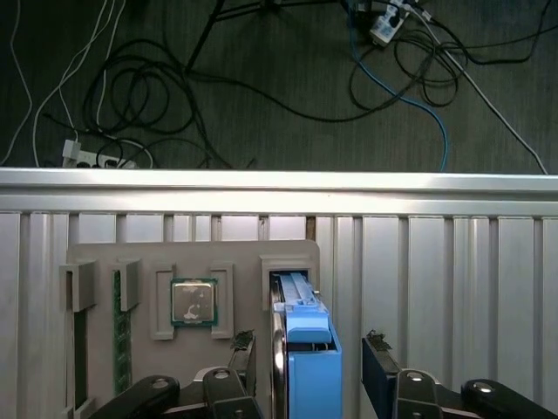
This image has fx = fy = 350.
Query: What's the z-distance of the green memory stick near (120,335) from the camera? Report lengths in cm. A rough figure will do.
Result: Maybe 26 cm.
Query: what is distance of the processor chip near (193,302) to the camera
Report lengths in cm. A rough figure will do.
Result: About 27 cm.
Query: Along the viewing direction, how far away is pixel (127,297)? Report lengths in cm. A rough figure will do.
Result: It's roughly 26 cm from the lens.
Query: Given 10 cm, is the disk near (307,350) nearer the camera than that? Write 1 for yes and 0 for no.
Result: 0
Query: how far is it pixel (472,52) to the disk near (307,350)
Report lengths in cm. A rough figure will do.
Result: Straight line: 133 cm.
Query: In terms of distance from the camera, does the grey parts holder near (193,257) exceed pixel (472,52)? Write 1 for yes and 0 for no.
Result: 0
